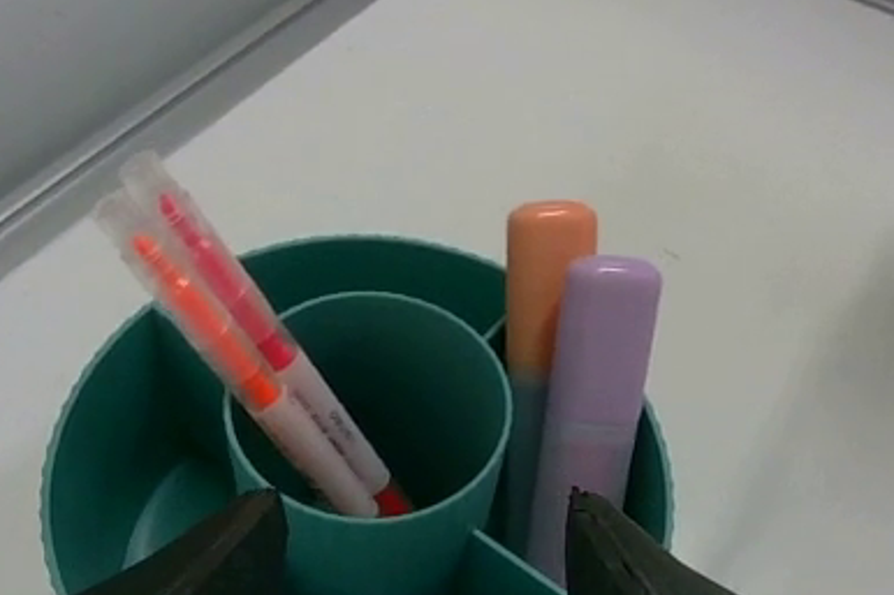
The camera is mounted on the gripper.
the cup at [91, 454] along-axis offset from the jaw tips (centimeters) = 5.8
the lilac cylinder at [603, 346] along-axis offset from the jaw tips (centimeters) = 6.9
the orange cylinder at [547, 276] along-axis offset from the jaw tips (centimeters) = 8.9
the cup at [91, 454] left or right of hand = left
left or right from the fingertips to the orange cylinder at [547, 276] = right
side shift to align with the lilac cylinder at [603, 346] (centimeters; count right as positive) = 4.2
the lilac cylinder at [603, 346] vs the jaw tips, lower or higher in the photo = higher
